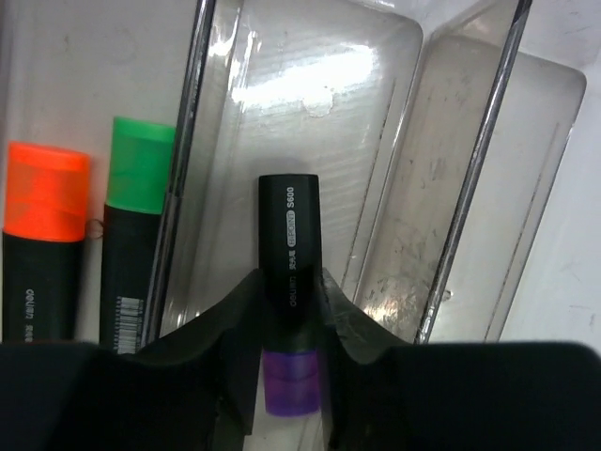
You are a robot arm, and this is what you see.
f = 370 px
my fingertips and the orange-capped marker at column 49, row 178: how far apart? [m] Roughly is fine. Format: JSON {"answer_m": 0.09}
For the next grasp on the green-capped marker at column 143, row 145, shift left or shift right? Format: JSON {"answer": "left"}
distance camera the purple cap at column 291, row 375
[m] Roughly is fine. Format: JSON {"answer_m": 0.14}
